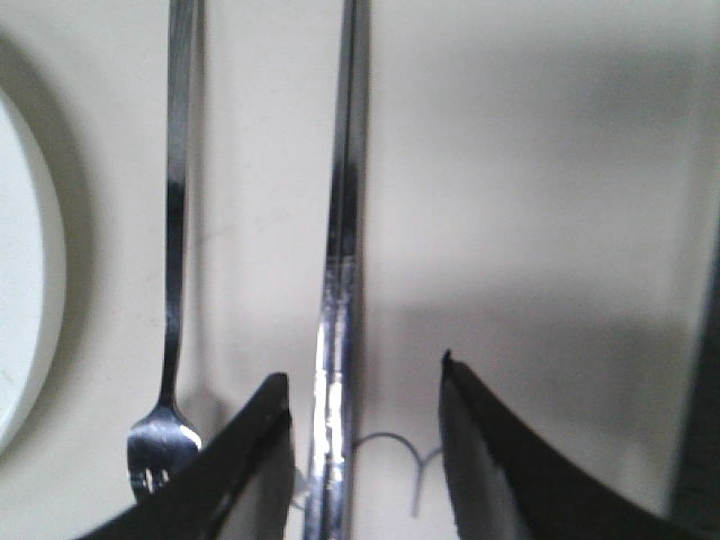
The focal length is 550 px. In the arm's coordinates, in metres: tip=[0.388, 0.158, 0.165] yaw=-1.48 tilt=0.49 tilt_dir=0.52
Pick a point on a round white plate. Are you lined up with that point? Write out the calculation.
Round white plate: at (20, 272)
Where the gripper would land: (403, 379)
Gap right in the image ~ -0.124 m
Gap up in the image ~ 0.035 m
Image right, in the arm's axes = (cos(yaw), sin(yaw)) = (cos(-1.48), sin(-1.48)) = (0.091, -0.996)
Image up, in the arm's axes = (-sin(yaw), cos(yaw)) = (0.996, 0.091)
Move = gap right * image right + gap up * image up = -0.124 * (0.091, -0.996) + 0.035 * (0.996, 0.091) = (0.024, 0.127) m
New position = tip + move = (0.388, 0.158) + (0.024, 0.127) = (0.412, 0.285) m
Length of the move = sqrt(0.024**2 + 0.127**2) = 0.129 m
Lined up (within 0.02 m)? 0.129 >= 0.02, so no
